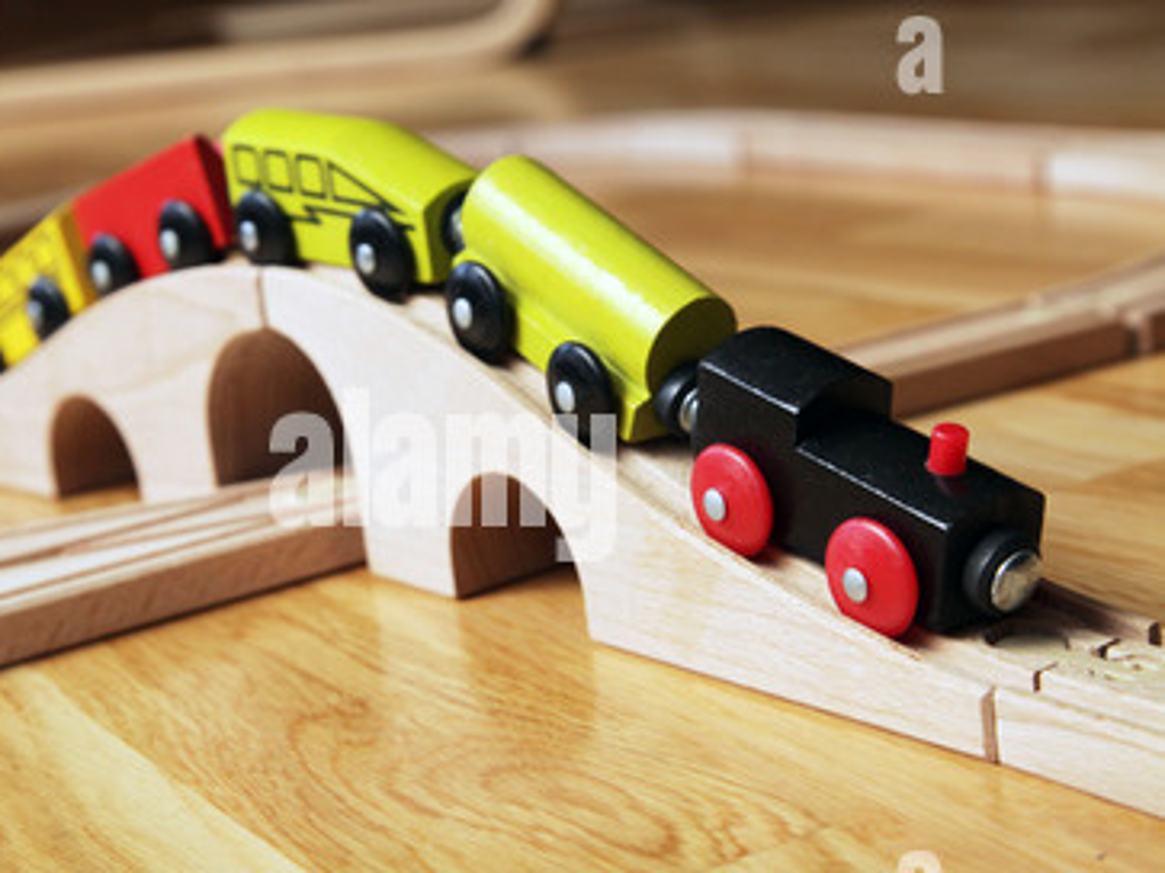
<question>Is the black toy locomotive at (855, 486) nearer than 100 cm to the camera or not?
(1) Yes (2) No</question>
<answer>(1)</answer>
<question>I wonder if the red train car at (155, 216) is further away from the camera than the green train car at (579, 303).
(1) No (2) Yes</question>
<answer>(2)</answer>
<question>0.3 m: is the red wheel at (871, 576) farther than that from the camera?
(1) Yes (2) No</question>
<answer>(1)</answer>
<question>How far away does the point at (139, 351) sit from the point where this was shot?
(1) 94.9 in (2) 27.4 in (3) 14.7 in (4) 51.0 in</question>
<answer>(2)</answer>
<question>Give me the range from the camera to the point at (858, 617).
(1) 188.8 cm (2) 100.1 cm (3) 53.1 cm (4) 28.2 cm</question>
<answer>(3)</answer>
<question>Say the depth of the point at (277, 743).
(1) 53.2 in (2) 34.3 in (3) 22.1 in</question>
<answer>(3)</answer>
